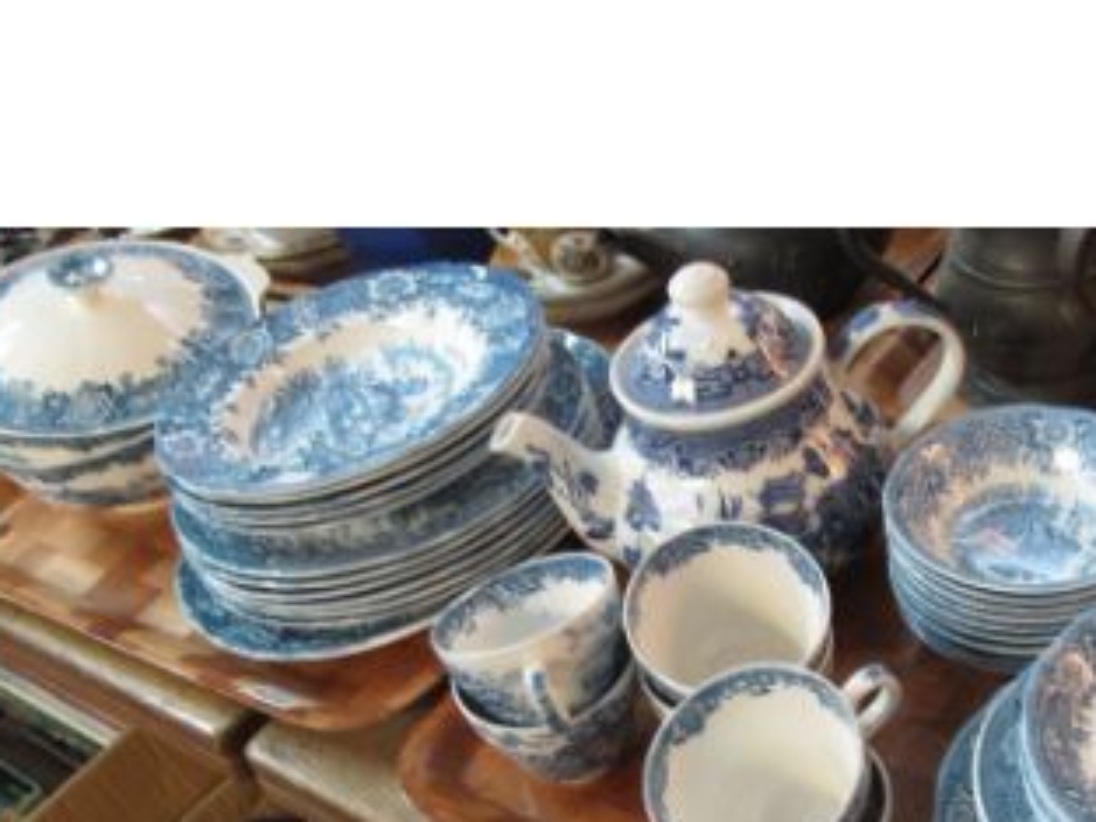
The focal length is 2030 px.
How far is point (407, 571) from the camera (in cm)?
113.8
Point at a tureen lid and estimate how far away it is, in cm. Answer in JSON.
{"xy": [85, 334], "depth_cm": 123.7}
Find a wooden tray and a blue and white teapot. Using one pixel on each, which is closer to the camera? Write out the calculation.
Wooden tray: at (145, 610), depth ≈ 124.9 cm
Blue and white teapot: at (737, 424), depth ≈ 104.0 cm
Comparison: 104.0 < 124.9
Answer: blue and white teapot
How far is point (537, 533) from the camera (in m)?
1.162
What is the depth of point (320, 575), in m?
1.131
